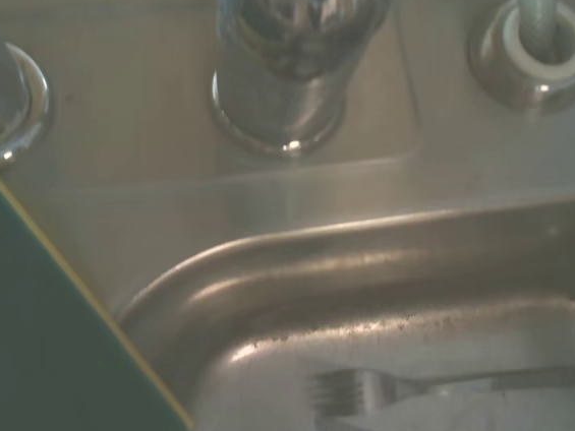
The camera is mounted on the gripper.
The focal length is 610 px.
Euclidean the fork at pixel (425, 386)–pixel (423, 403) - 0.01 meters
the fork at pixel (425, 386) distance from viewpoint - 0.43 meters
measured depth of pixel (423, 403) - 0.43 meters
